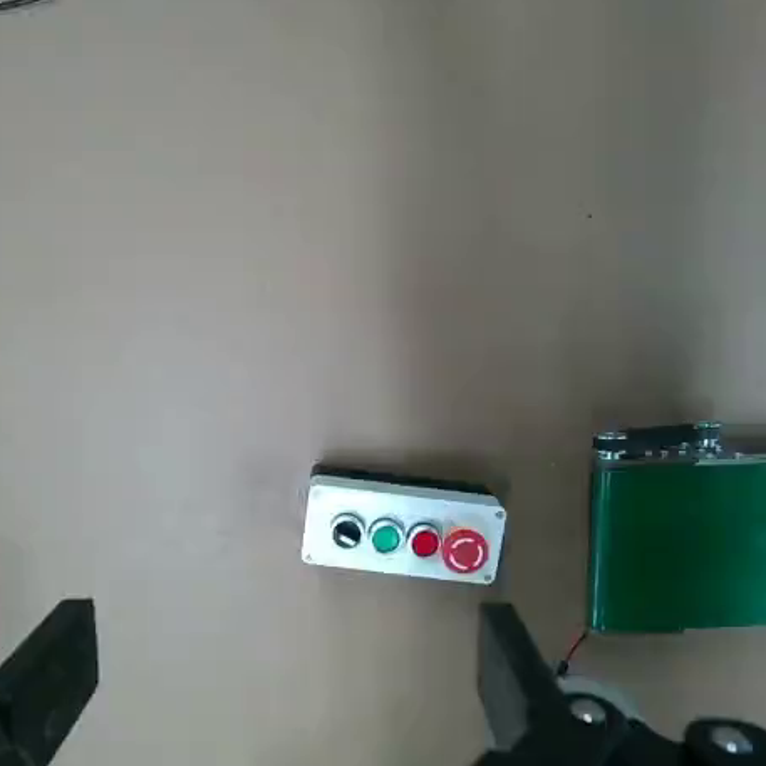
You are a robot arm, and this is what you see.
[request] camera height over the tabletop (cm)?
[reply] 59.8 cm.
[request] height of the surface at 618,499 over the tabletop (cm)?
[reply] 6.3 cm.
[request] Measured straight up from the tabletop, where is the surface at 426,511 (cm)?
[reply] 6.6 cm.
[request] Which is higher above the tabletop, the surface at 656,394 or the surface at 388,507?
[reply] The surface at 388,507.
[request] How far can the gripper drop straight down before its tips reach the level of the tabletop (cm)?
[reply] 45.3 cm.
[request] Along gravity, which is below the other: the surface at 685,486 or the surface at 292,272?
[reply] The surface at 292,272.
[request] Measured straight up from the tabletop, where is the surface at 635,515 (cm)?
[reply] 6.3 cm.
